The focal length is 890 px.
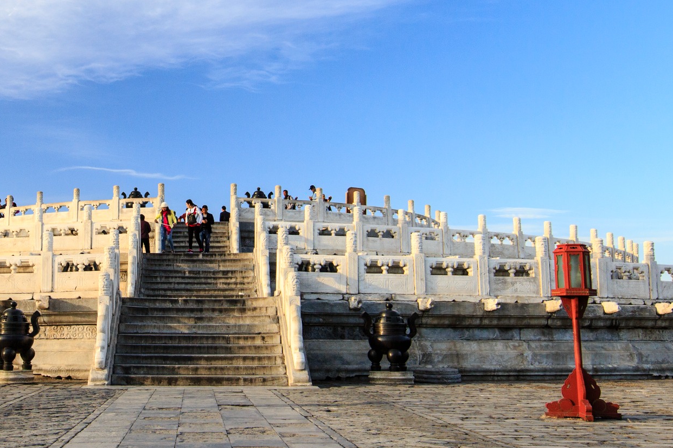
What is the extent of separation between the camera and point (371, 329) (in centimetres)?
1712

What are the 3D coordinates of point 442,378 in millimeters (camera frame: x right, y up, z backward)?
(1903, -2907, -17557)

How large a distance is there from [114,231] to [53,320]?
231 centimetres

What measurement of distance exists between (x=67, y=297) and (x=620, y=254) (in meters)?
18.5

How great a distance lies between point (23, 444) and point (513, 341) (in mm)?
12734

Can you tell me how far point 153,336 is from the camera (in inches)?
659

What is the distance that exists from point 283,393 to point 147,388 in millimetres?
2255

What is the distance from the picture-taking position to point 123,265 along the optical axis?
19.9m

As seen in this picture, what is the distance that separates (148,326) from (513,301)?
24.1ft

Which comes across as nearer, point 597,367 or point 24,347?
point 24,347

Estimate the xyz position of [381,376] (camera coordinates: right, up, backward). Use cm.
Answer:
(73, -276, -1665)

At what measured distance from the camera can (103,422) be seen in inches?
386

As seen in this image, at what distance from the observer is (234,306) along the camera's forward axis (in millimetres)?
18493

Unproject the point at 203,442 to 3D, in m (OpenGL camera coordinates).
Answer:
(-1.27, -2.05, -8.35)

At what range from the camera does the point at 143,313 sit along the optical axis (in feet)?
58.1

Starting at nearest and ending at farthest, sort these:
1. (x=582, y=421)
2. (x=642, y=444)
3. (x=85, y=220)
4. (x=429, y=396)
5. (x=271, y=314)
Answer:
(x=642, y=444), (x=582, y=421), (x=429, y=396), (x=271, y=314), (x=85, y=220)

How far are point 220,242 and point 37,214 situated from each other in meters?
5.80

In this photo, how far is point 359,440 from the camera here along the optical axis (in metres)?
8.87

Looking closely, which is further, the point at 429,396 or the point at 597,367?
the point at 597,367

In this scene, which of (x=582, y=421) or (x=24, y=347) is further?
(x=24, y=347)

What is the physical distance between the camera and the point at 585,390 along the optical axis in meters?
11.3

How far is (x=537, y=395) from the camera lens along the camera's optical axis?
49.5 ft

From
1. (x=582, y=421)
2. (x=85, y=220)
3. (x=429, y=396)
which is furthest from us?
(x=85, y=220)
